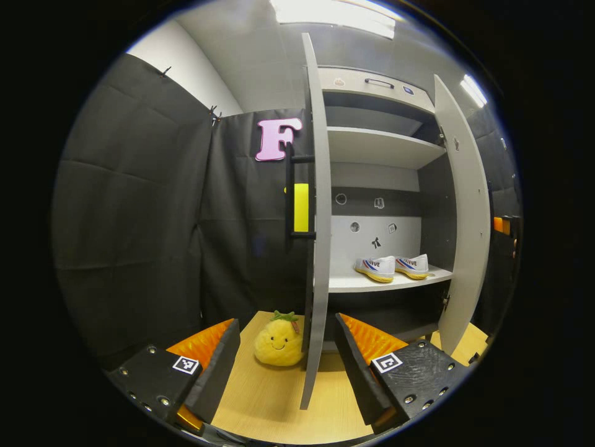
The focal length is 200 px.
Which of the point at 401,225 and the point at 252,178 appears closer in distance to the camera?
the point at 401,225

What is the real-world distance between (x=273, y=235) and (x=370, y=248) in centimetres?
60.7

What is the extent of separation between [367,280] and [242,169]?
105.0 cm

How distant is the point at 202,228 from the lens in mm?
1183

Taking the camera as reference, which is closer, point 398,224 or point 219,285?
point 398,224

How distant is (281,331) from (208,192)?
103.0 cm

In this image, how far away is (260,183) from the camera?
118.9 cm

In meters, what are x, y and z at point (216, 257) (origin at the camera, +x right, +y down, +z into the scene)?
(-0.521, 0.249, 1.184)

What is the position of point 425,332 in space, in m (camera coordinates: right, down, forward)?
(0.452, 0.418, 0.471)

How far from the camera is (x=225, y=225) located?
118.4cm

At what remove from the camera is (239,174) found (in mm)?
1198

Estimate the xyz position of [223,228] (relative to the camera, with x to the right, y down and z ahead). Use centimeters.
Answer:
(-46.6, 3.3, 118.4)

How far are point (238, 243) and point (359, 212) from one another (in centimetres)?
76.4

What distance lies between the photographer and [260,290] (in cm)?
117.1

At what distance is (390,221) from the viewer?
2.499 feet

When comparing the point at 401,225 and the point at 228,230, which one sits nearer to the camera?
the point at 401,225

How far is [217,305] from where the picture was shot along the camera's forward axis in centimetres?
117.4

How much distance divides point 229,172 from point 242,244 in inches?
21.05

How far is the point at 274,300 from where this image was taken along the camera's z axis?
1165 mm

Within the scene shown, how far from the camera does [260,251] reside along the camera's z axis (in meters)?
1.178

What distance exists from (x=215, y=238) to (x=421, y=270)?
1.132m
